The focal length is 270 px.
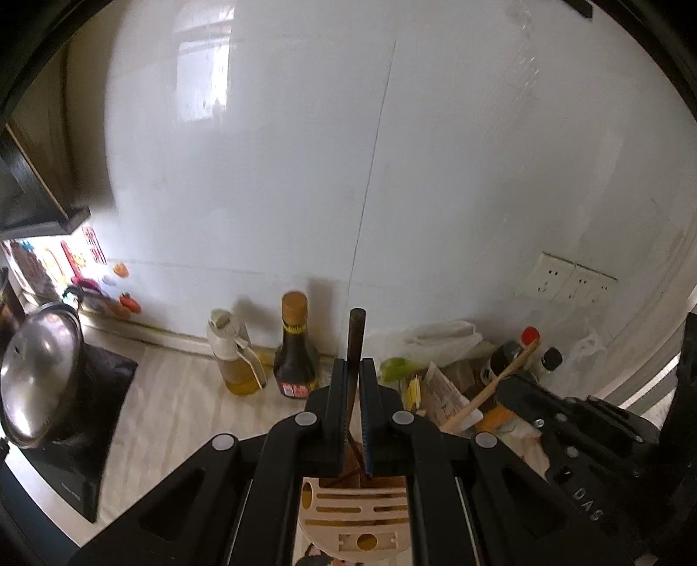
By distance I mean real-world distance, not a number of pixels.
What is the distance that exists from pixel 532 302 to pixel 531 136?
0.280 m

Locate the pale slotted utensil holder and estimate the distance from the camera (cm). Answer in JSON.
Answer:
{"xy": [357, 514], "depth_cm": 19.0}

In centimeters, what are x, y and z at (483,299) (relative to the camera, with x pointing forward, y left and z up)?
(37.9, -20.6, -0.5)

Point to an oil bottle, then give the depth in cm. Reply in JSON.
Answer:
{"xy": [233, 357], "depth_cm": 36.8}

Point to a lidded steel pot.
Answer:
[39,370]

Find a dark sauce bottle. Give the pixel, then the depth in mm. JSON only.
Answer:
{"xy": [294, 348], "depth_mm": 373}

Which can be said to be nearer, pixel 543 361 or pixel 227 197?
pixel 227 197

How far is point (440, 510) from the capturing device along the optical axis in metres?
0.041

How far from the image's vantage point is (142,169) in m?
0.230

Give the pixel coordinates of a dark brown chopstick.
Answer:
(355, 335)

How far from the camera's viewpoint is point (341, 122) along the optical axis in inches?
8.51

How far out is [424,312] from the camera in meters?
0.403

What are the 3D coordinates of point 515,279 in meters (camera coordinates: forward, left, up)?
(0.348, -0.248, 0.026)

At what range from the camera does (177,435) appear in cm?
36.1

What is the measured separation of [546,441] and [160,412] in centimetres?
56.6

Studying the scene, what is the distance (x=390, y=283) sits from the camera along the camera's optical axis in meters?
0.363

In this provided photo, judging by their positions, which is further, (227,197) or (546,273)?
(546,273)

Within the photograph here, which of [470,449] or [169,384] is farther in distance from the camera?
[169,384]

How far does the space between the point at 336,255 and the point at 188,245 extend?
0.690ft

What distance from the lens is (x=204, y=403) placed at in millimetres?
420

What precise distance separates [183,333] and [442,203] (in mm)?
522

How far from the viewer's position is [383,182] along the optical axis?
26.1 cm
